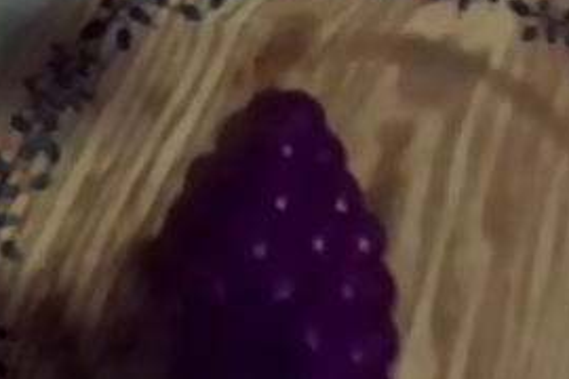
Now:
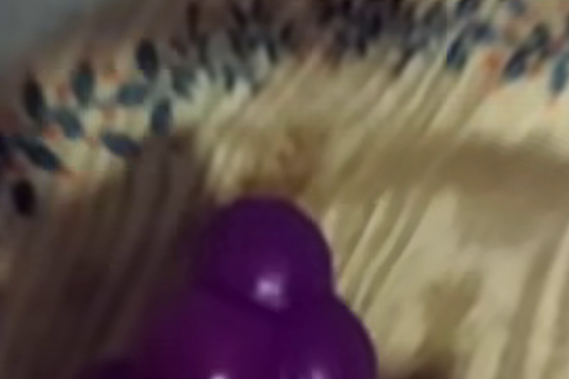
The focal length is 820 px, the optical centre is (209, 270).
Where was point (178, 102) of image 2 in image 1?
out of view
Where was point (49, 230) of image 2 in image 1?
[138, 61]
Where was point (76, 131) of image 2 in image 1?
[163, 1]
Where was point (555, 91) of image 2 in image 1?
[461, 9]
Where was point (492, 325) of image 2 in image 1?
[421, 158]
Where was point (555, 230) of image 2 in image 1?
[463, 98]
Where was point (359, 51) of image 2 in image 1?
out of view
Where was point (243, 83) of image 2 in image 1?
out of view
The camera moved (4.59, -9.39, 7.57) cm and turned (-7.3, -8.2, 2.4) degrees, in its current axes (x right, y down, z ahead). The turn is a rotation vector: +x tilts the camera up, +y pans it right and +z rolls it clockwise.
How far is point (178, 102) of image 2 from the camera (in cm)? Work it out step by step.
Match in image 1: out of view, so can't triangulate
Depth by eye ≈ 17.6 cm
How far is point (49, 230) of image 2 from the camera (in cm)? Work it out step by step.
Match in image 1: (138, 61)
Lens distortion: too large to triangulate
Depth by eye ≈ 18.1 cm
